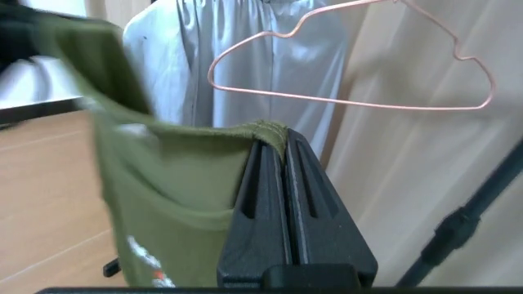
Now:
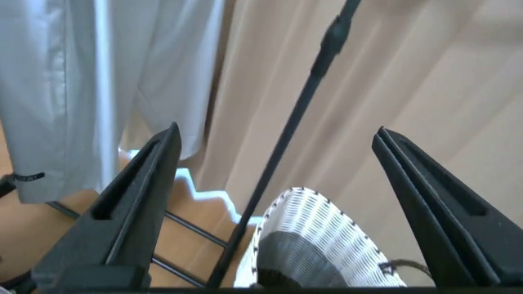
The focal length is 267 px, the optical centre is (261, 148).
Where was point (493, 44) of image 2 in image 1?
out of view
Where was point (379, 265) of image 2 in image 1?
out of view
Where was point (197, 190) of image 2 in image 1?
out of view
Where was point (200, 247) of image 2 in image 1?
out of view
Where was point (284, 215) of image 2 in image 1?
out of view
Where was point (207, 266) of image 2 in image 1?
out of view
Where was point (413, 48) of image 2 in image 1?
out of view
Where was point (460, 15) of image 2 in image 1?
out of view
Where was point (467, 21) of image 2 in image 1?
out of view
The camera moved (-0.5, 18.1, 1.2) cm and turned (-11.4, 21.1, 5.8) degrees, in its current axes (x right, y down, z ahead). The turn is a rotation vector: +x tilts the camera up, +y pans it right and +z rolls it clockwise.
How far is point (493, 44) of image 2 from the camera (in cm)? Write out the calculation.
Same point in image 1: out of view, so can't triangulate
Estimated depth ≈ 54.3 cm
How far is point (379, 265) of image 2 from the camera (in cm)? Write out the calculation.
Same point in image 1: out of view, so can't triangulate
Estimated depth ≈ 55.2 cm
